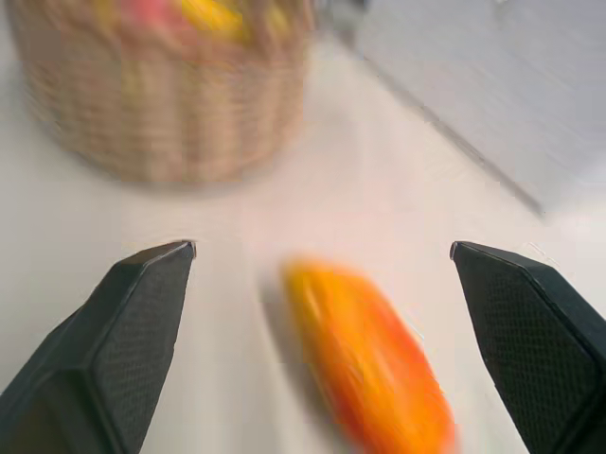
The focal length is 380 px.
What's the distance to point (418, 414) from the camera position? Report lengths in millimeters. About 142 mm from the camera.
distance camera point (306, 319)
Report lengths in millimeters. Roughly 165 mm from the viewpoint.
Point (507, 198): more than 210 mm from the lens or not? Yes.
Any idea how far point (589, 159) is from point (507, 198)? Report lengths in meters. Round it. The distance is about 0.07 m.
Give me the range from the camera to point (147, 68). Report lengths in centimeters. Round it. That's 17 cm.
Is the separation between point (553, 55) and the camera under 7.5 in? No.
